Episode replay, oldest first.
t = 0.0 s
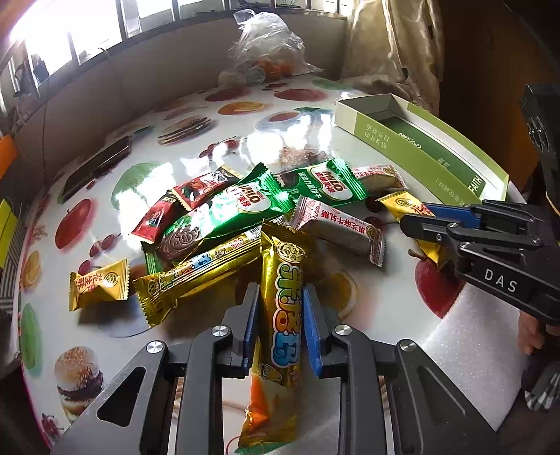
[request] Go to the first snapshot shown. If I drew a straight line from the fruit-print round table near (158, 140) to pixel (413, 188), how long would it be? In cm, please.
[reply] The distance is about 36.0 cm.
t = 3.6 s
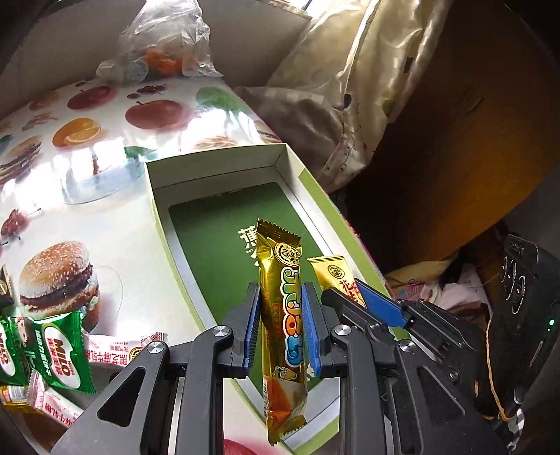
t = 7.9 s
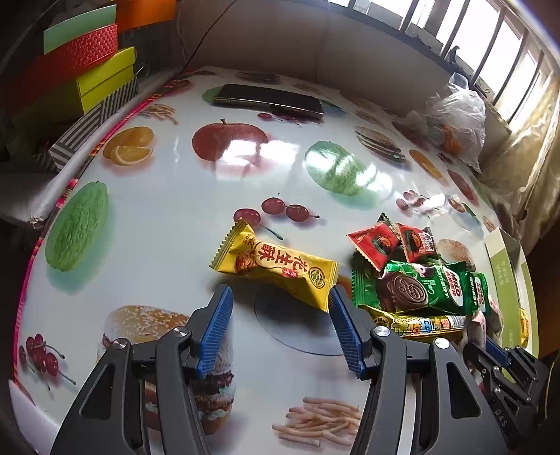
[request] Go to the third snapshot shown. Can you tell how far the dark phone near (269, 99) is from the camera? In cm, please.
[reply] Its depth is about 27.0 cm.
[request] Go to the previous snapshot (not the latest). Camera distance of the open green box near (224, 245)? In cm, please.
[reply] About 17.1 cm from the camera.
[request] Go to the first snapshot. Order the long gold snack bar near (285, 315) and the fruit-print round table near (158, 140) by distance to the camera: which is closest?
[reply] Closer: the long gold snack bar
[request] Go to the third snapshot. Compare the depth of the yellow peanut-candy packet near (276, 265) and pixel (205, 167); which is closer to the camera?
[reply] The yellow peanut-candy packet near (276, 265) is closer.
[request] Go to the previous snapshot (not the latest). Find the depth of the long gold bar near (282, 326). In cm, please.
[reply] That's 10.6 cm.
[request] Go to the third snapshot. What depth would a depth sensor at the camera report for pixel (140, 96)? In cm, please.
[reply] About 25.5 cm.
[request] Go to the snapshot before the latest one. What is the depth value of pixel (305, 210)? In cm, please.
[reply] Roughly 22.5 cm.
